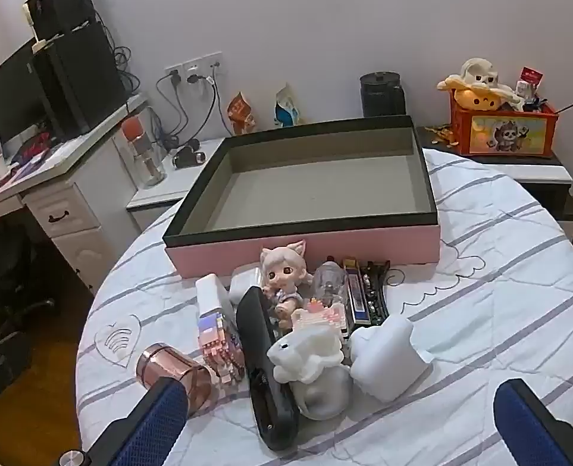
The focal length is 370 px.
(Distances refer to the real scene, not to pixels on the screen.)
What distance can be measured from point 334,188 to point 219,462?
34.6cm

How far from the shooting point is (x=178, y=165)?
1321 millimetres

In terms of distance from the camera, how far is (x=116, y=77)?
121.8cm

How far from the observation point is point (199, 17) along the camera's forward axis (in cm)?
113.4

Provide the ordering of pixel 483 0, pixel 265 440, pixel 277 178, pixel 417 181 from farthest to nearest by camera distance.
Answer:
pixel 483 0, pixel 277 178, pixel 417 181, pixel 265 440

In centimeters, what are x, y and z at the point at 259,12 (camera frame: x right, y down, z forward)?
(-11.8, -75.9, 109.5)

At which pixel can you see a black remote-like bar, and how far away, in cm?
[265, 371], 25.9 cm

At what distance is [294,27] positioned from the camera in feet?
3.648

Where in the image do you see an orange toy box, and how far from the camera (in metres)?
(503,127), 0.938 metres

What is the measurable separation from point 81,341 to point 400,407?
358 mm

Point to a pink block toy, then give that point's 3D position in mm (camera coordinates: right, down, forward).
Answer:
(221, 344), at (-53, 85, 275)

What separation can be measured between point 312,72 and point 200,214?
3.088 feet

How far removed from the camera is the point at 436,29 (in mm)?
1006

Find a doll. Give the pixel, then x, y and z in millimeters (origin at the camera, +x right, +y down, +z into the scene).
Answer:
(283, 272), at (-3, 36, 330)

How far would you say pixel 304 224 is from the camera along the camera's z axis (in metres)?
0.337

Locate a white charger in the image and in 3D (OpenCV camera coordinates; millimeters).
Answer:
(212, 296), at (-68, 56, 326)

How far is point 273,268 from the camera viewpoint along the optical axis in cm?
33.3

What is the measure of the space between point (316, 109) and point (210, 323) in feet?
3.759

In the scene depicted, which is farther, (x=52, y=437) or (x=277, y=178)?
(x=52, y=437)

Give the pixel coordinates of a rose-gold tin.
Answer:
[174, 374]

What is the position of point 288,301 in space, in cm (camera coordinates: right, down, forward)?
(0.2, 5.9, 31.4)

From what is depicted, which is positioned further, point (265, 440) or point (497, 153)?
point (497, 153)

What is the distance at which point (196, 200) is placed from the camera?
0.456 meters
